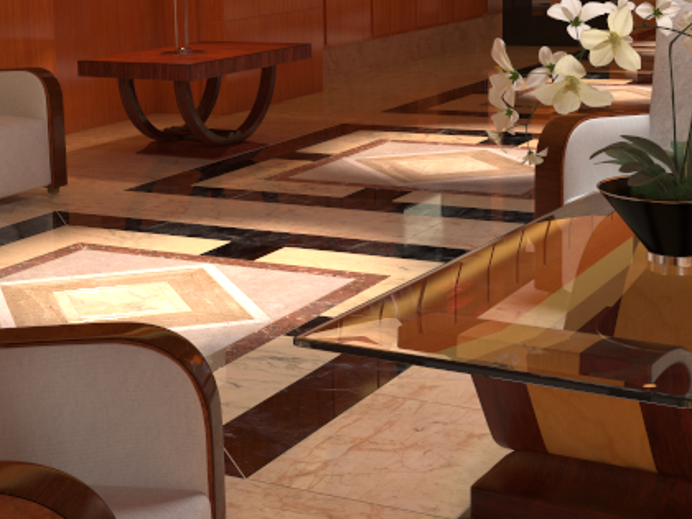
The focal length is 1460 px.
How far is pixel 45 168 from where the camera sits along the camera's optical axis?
6545 millimetres

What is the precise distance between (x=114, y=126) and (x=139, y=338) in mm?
6699

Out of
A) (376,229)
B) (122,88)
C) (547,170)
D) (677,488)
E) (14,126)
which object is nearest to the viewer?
(677,488)

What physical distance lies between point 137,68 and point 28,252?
77.8 inches

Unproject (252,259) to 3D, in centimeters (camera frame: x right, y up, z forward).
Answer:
(-34, 0, 537)

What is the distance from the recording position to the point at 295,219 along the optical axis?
6041 millimetres

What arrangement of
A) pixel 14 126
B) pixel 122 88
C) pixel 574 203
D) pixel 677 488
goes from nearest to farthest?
pixel 677 488 < pixel 574 203 < pixel 14 126 < pixel 122 88

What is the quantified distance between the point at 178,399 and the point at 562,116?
2.59 metres

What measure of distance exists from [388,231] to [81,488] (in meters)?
4.09

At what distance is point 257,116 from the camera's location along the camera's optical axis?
7955 millimetres

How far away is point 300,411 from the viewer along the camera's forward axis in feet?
12.3

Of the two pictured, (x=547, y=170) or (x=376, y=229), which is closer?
(x=547, y=170)

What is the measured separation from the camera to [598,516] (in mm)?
2969

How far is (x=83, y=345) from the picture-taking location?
7.55 ft

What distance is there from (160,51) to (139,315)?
343cm

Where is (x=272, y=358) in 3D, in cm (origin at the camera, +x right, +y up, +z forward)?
(-21, -28, 419)

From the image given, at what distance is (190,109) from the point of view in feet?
24.2

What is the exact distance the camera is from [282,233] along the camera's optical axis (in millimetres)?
5803

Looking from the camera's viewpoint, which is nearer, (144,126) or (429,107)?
(144,126)

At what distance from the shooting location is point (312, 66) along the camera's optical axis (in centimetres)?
1014

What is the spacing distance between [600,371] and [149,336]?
0.74m

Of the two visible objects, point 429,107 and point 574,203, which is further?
point 429,107

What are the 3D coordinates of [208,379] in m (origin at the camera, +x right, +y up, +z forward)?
(-0.22, -0.19, 2.36)
